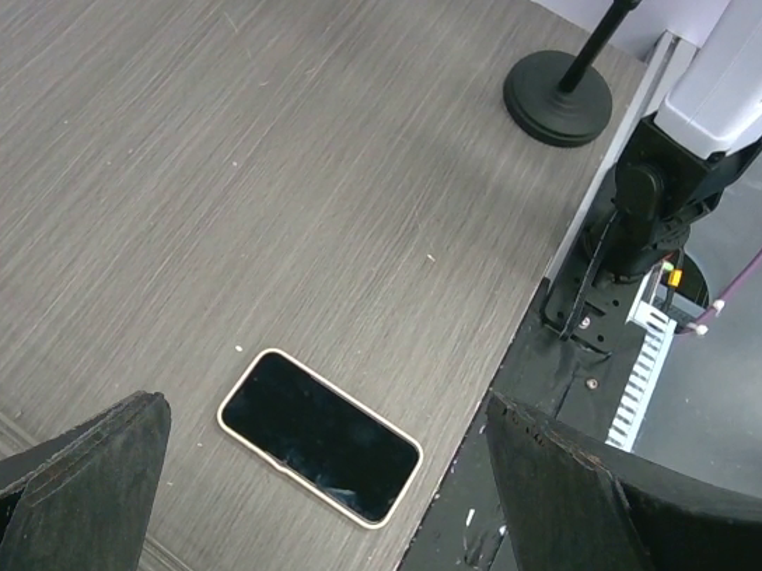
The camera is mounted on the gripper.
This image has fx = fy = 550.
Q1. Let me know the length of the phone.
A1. 149 mm

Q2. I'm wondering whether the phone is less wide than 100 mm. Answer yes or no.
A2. yes

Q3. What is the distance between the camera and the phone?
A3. 415 mm

